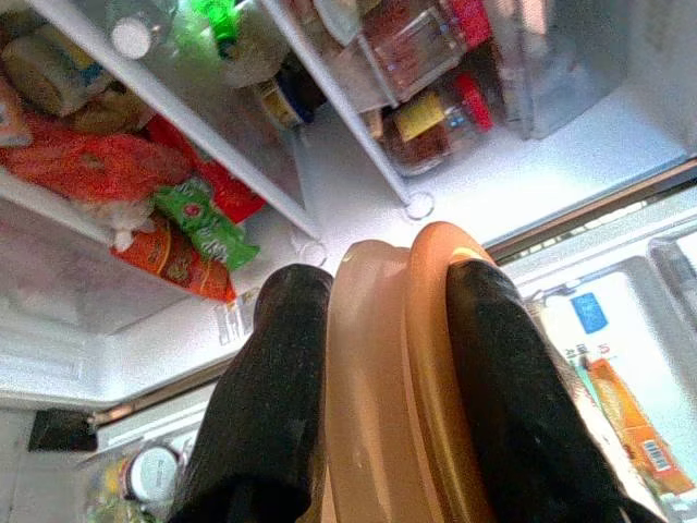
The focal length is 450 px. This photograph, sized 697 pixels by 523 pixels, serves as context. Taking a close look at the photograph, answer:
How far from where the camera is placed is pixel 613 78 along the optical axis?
54.6 centimetres

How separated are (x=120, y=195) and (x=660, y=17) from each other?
1.949 feet

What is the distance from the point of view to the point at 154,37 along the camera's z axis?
354 mm

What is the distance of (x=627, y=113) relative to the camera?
0.541 meters

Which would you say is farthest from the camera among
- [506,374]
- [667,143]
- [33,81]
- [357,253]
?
[667,143]

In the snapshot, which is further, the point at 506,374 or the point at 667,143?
the point at 667,143

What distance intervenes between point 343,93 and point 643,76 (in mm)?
351

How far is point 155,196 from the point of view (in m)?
0.540

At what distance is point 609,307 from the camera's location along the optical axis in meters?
0.486

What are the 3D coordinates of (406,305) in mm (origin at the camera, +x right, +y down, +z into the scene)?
(10, 8, 80)

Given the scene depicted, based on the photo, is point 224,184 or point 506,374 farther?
point 224,184

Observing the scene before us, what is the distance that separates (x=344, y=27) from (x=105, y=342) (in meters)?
0.667

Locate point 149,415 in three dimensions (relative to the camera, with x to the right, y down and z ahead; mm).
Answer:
(-309, 234, 676)

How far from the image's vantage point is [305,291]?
0.280 ft

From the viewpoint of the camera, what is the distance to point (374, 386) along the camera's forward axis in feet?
0.241

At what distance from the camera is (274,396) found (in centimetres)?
6.0

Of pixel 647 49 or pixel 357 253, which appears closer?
pixel 357 253

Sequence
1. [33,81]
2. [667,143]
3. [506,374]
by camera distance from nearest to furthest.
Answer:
[506,374], [33,81], [667,143]

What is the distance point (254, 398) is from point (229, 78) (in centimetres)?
57.8

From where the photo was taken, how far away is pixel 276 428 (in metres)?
0.057

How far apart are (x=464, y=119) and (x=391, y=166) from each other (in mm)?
112

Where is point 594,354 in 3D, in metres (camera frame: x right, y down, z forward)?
(0.259, 0.099, 0.475)

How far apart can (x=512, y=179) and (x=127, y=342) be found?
25.93 inches
